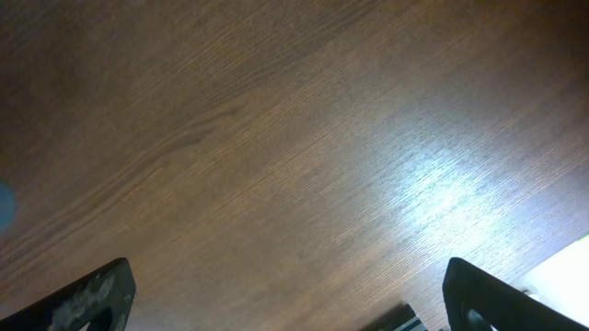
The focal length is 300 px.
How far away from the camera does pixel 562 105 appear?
0.338 meters

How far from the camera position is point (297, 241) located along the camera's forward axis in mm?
350

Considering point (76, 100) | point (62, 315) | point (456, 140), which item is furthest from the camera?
point (456, 140)

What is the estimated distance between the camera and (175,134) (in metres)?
0.315

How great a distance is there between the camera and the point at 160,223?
33.4cm

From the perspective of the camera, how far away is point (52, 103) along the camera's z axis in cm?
30.0

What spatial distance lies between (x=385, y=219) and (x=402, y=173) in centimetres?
5.8

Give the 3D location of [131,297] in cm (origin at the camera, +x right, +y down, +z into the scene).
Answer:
(-5.1, 4.2, 9.4)

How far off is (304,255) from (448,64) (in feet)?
0.877

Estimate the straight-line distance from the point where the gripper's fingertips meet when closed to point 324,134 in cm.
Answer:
24.4

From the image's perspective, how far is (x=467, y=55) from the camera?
32.0cm

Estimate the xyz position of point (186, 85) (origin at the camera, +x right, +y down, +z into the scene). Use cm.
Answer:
(-10.8, -8.1, 30.6)

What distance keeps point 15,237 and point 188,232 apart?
0.614 feet

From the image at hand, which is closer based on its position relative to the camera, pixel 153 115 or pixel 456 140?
pixel 153 115

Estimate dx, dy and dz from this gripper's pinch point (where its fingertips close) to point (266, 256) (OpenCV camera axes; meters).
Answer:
(-0.030, 0.073, 0.257)

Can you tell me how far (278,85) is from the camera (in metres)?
0.313

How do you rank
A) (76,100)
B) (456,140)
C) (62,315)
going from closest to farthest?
(62,315), (76,100), (456,140)

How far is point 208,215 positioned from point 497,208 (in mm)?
345

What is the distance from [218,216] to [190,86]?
0.144 metres

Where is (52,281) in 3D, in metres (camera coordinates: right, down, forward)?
(-0.274, 0.135, 0.340)

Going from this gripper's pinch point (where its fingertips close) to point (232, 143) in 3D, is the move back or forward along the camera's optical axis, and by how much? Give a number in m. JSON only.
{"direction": "forward", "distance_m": 0.227}

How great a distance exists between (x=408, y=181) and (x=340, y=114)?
0.112 meters

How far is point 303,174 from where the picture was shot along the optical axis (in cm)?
33.4

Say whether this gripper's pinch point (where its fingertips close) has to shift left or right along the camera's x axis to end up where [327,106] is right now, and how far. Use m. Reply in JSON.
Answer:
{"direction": "right", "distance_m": 0.038}

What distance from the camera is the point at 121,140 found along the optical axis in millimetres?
313

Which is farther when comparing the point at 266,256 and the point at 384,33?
the point at 266,256

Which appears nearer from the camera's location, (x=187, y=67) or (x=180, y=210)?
(x=187, y=67)
